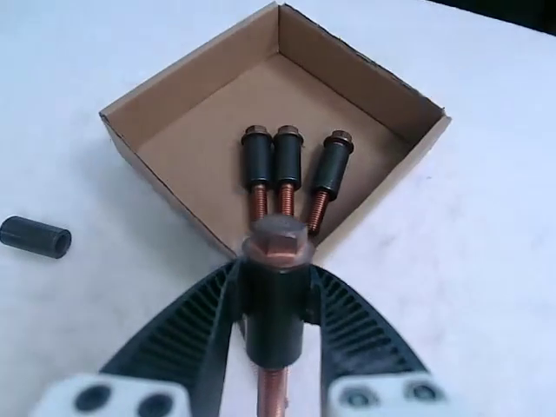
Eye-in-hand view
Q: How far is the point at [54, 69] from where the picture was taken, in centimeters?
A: About 30.1 cm.
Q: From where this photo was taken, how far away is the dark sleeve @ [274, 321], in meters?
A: It's roughly 0.119 m from the lens.
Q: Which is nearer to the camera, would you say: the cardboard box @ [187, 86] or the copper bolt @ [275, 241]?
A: The copper bolt.
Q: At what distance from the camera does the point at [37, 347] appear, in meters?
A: Close to 0.210 m.
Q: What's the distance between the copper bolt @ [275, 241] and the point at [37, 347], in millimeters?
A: Approximately 176 mm.
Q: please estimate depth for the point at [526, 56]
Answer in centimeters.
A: 33.4 cm.
